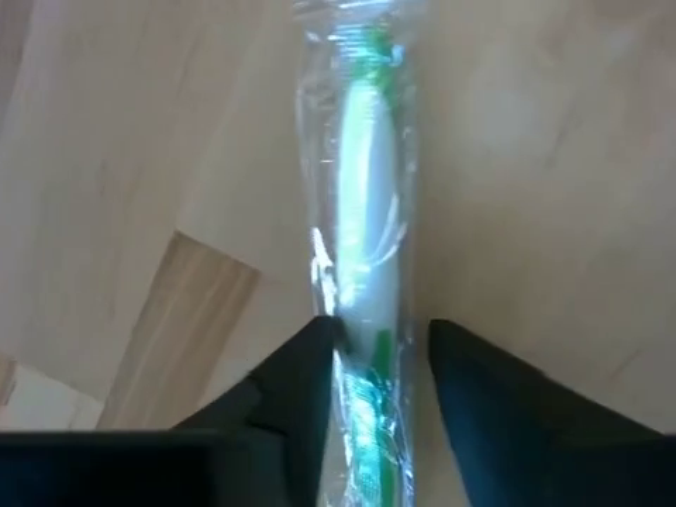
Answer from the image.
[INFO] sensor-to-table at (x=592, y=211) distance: 9 cm
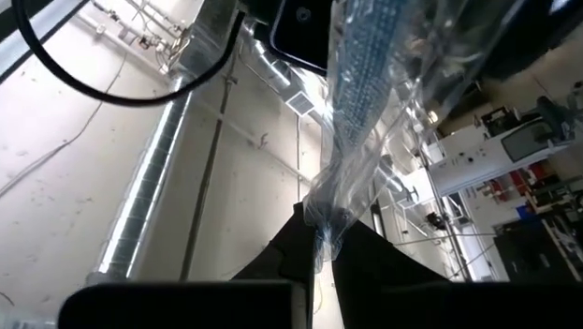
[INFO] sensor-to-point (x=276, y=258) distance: 7 cm
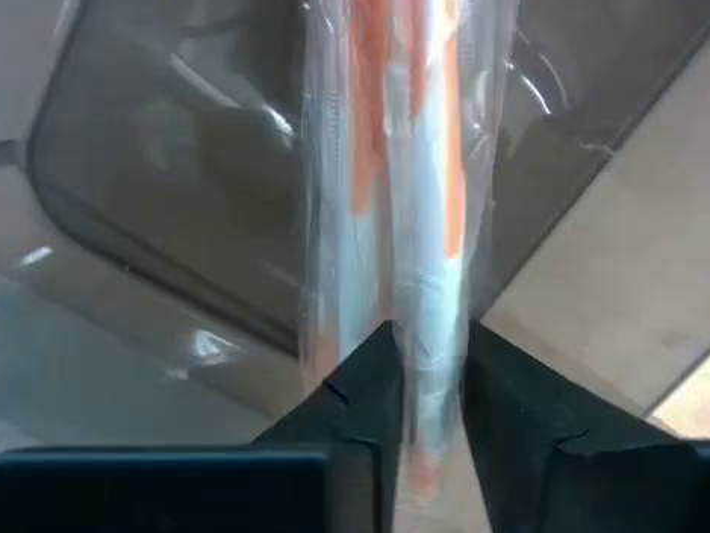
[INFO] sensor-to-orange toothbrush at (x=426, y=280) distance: 9 cm
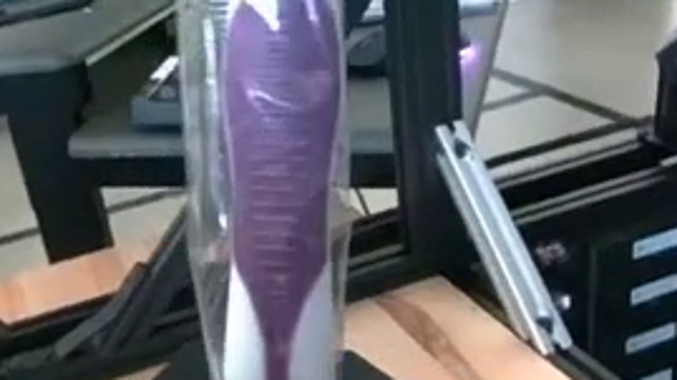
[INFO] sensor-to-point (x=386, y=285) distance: 57 cm
